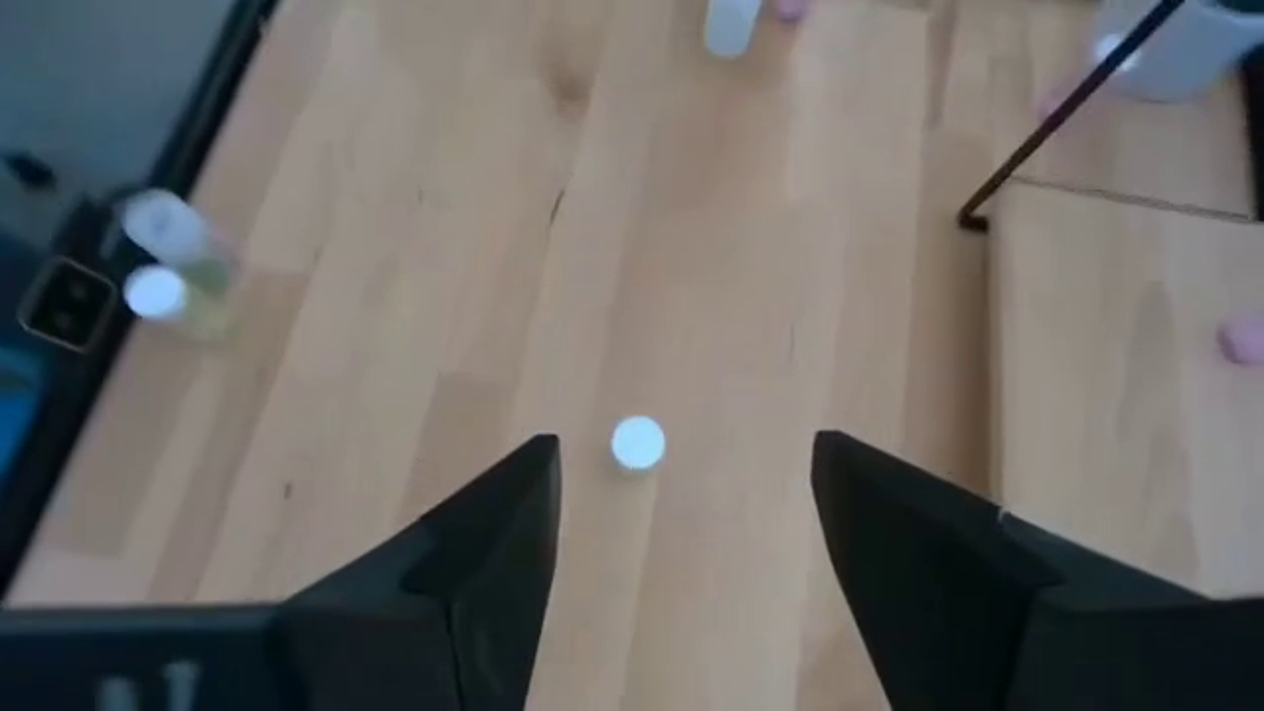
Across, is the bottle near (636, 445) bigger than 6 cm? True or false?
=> false
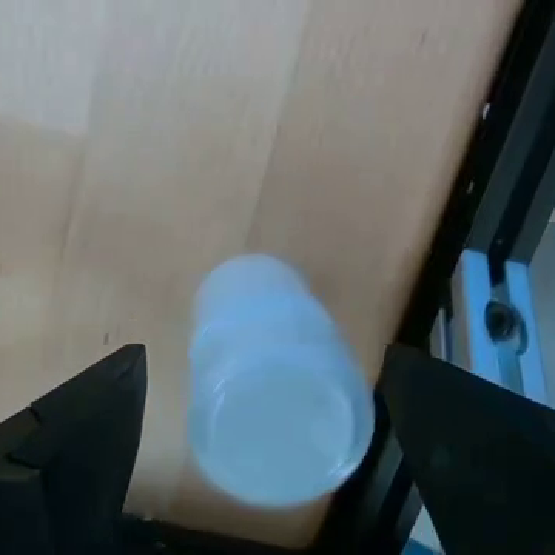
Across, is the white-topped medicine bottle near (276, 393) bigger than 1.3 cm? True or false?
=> true
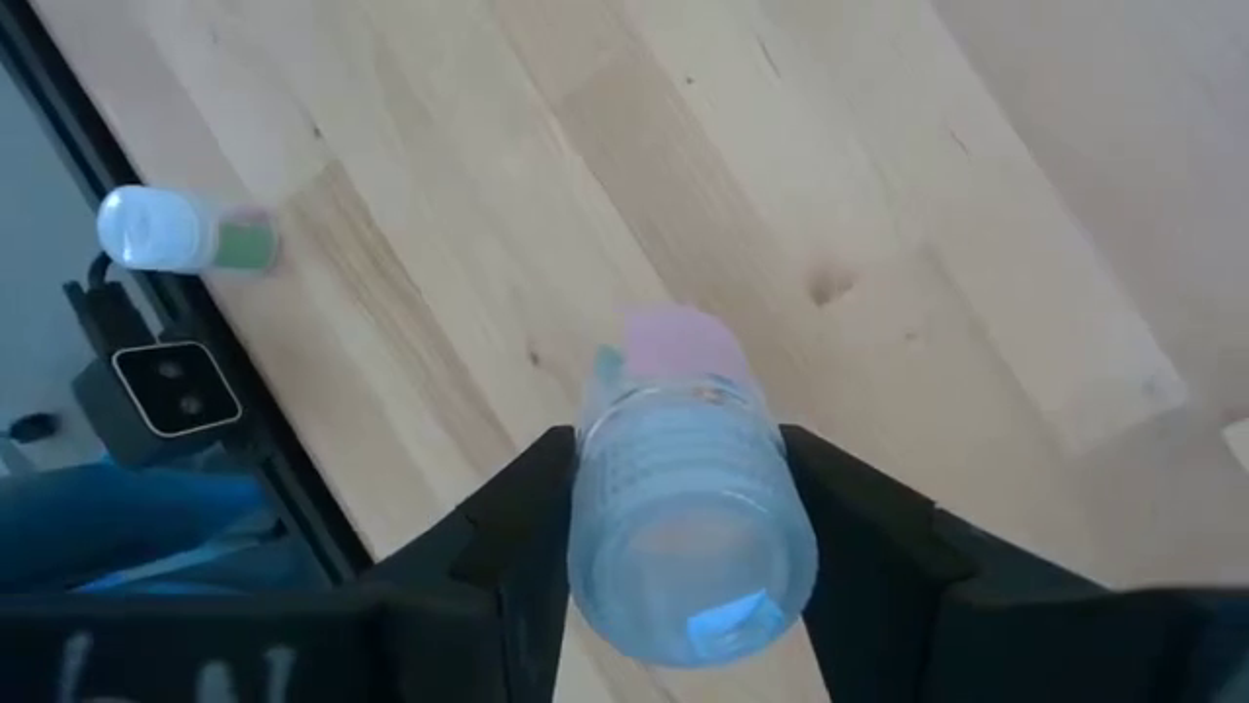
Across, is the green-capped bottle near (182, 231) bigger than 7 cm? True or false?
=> false
